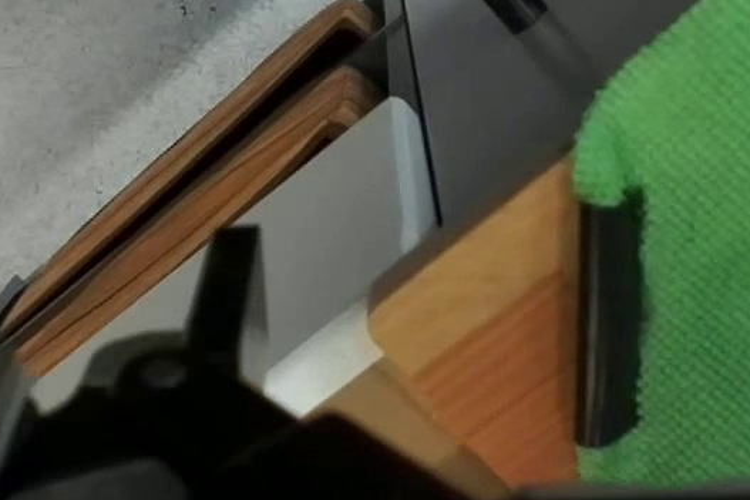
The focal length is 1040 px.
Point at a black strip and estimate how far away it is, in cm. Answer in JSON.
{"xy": [609, 322], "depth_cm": 19.6}
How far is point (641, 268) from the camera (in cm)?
19.9
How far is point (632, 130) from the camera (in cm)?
19.2
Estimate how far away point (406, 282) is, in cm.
20.2
